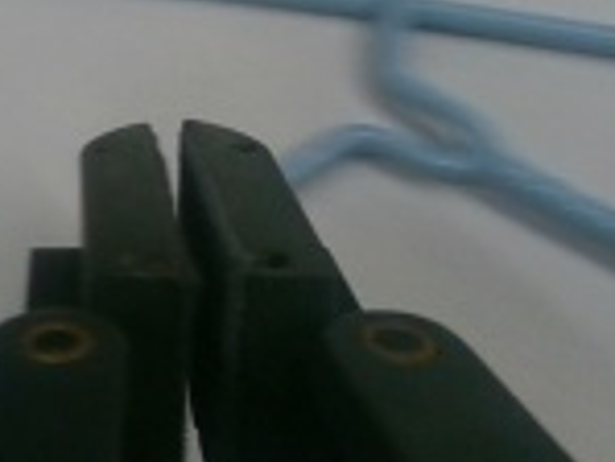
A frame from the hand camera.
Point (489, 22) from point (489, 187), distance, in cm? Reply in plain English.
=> The vector from point (489, 22) to point (489, 187) has a length of 2.9 centimeters.
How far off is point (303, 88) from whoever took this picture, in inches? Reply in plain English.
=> From the viewpoint of this photo, point (303, 88) is 6.1 inches away.
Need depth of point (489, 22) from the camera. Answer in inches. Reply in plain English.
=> Seen from the camera, point (489, 22) lies at a depth of 6.3 inches.
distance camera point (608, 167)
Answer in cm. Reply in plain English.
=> From the viewpoint of this photo, point (608, 167) is 15.6 centimeters away.
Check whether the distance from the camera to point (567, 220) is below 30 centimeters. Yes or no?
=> Yes
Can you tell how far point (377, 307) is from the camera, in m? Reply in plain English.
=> The distance from the camera to point (377, 307) is 0.145 meters.
